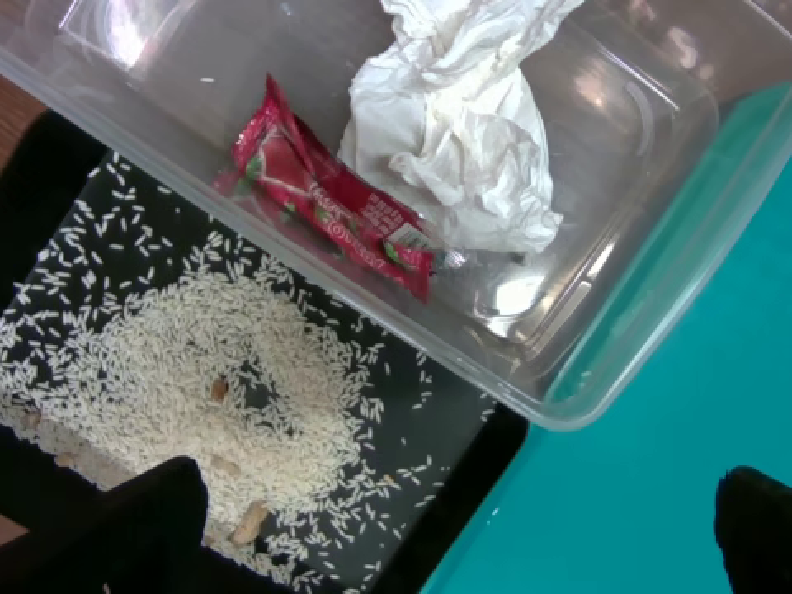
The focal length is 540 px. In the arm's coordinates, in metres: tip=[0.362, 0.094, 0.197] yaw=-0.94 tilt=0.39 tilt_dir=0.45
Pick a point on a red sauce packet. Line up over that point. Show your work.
Red sauce packet: at (284, 159)
Going straight down, the gripper lands at: (440, 372)
Error right in the image: about -0.072 m
Error up in the image: about 0.087 m
Image right, in the arm's axes = (cos(yaw), sin(yaw)) = (cos(-0.94), sin(-0.94)) = (0.590, -0.808)
Image up, in the arm's axes = (-sin(yaw), cos(yaw)) = (0.808, 0.590)
Move = error right * image right + error up * image up = -0.072 * (0.590, -0.808) + 0.087 * (0.808, 0.590) = (0.028, 0.110) m
New position = tip + move = (0.362, 0.094) + (0.028, 0.110) = (0.390, 0.204) m
Distance to move = sqrt(0.028^2 + 0.110^2) = 0.114 m
Already lined up (within 0.02 m)? 0.114 >= 0.02, so no
